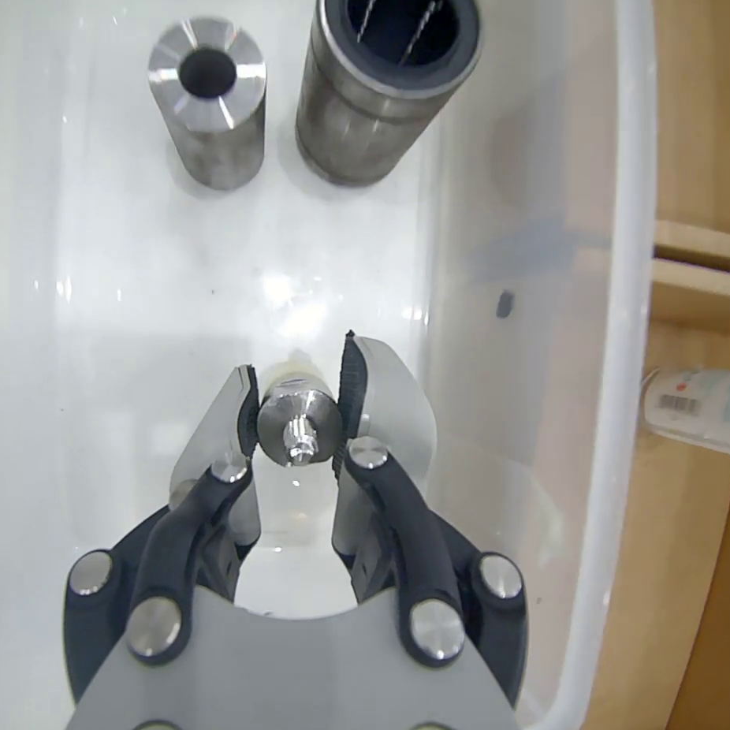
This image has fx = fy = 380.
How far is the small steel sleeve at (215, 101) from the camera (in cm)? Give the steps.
Real size ~ 3.6 cm
Edges: (165, 123), (266, 80)
Size in the image = sqrt((266 - 165)**2 + (123 - 80)**2) = 110 px
Depth = focal length * real size / size in the image = 380 * 3.6 / 110 = 12.4 cm
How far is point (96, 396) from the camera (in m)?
0.172
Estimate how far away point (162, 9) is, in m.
0.159
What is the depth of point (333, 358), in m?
0.184
